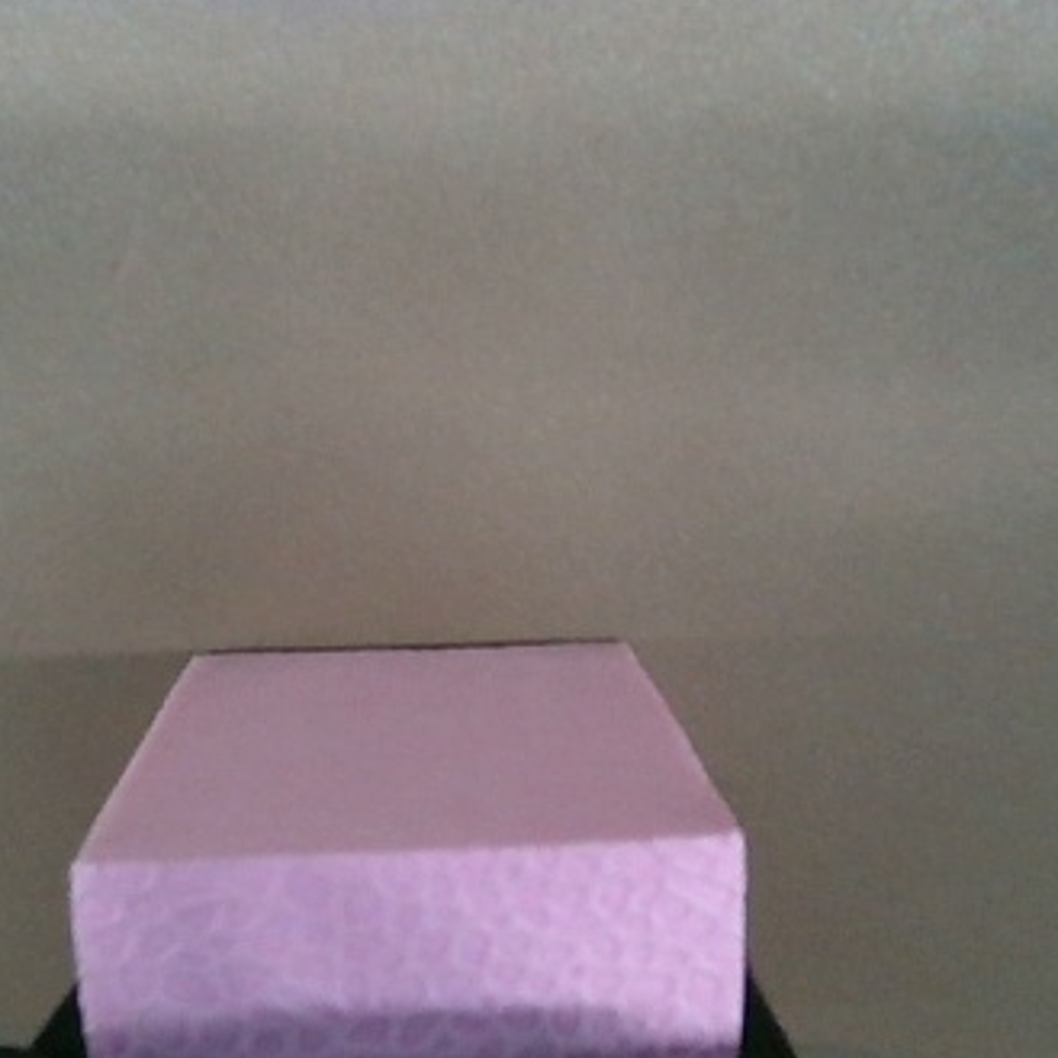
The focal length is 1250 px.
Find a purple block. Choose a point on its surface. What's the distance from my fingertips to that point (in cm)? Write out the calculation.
Where the fingertips would meet: at (430, 1003), depth ≈ 16.4 cm
Purple block: at (410, 902), depth ≈ 11.0 cm
Ahead = object depth - fingertip depth = 11.0 - 16.4 = -5.4 cm
Right of the fingertips ≈ 0.2 cm
Down from the fingertips ≈ -2.9 cm
Distance = sqrt(ahead^2 + right^2 + down^2) = sqrt((-5.4)^2 + 0.2^2 + (-2.9)^2) = 6.1 cm
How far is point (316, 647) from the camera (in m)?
0.164
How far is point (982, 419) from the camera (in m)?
0.158
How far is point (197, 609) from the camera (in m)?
0.160
